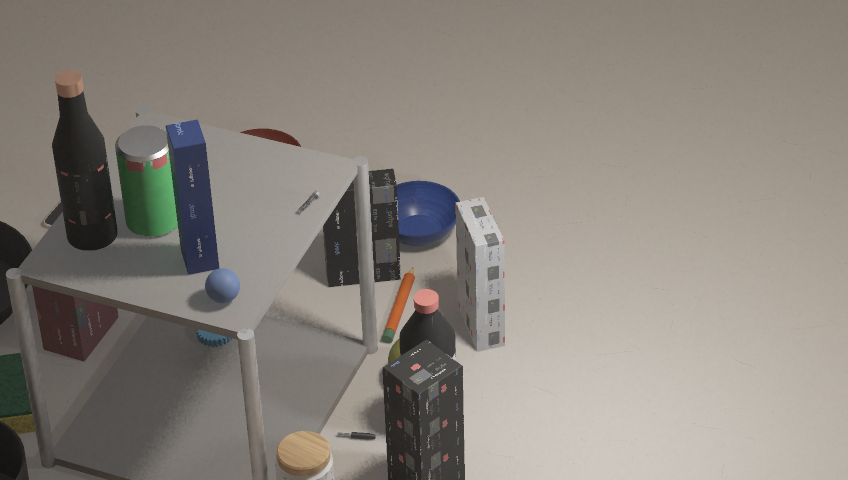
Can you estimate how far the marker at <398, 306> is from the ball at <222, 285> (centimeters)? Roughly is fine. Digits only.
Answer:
50
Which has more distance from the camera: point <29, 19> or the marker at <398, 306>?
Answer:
point <29, 19>
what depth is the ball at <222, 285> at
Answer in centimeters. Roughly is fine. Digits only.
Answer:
267
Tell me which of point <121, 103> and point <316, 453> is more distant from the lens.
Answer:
point <121, 103>
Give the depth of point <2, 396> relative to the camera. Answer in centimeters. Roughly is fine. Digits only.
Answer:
299
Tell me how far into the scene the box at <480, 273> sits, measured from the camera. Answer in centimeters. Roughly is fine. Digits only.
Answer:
300
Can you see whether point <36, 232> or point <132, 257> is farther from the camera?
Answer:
point <36, 232>
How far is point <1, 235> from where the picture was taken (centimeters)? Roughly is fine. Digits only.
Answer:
324
